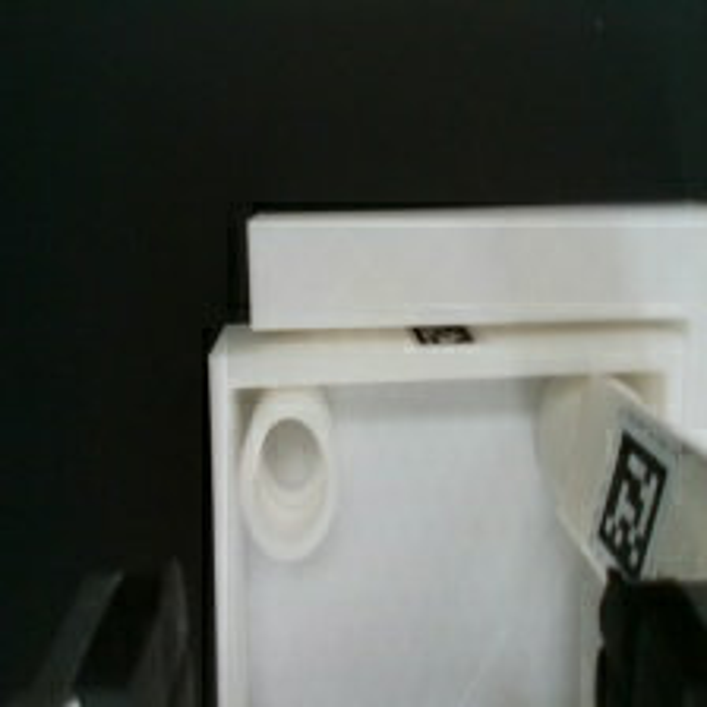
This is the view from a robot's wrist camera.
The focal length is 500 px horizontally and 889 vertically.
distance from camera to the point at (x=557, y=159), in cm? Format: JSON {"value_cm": 19.7}
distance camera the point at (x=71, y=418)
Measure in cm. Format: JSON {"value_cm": 19.3}
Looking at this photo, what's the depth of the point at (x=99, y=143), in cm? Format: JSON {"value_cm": 18.4}
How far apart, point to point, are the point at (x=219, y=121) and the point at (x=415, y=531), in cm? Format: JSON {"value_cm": 11.9}
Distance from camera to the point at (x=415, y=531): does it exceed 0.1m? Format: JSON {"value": true}
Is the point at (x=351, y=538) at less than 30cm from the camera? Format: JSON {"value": true}
